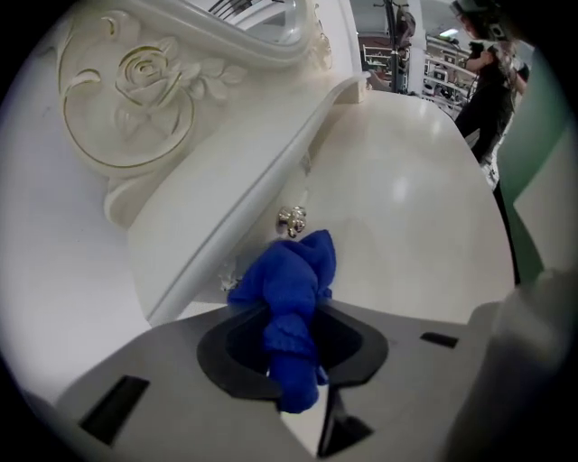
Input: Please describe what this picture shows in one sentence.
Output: A gripper holds a bunched blue cloth over the pale surface of an ornate white piece of furniture.
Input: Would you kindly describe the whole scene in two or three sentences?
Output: A gripper with dark, rounded tips is pinching a blue cloth above a glossy, pale surface. Beside it is ornate white furniture with carved decoration, gold-coloured accents and a shiny metal knob. In the background, a person in dark clothes stands in a cluttered room, with a green surface at the right.
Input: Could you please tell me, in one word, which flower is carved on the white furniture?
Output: Rose
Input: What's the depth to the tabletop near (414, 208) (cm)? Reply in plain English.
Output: Close to 12.9cm.
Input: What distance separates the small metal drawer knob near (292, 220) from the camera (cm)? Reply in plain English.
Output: Depth: 11.5cm.
